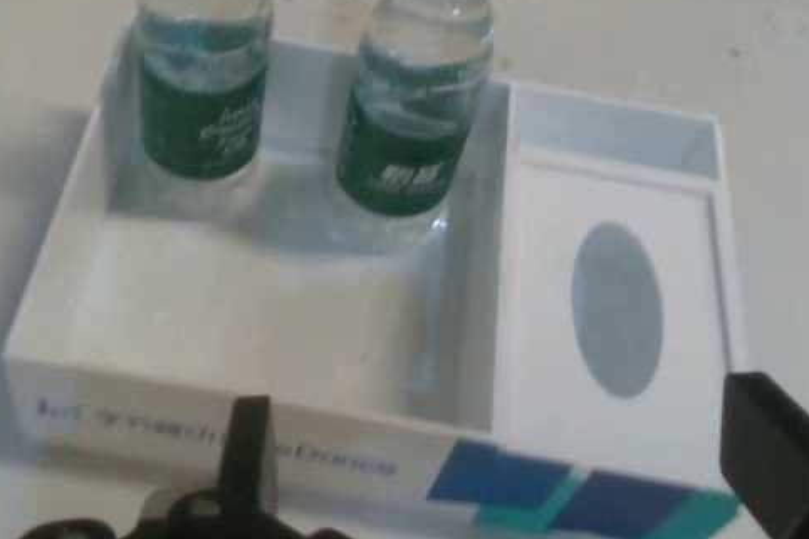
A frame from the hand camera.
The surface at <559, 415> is 6.4 cm above the tabletop.
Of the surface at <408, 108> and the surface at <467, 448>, the surface at <467, 448> is lower.
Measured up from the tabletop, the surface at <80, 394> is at 5.6 cm.
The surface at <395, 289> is 0.0 cm above the tabletop.
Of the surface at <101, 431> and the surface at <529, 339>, the surface at <529, 339> is higher.
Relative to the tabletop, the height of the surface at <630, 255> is 6.6 cm.
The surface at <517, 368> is 6.5 cm above the tabletop.
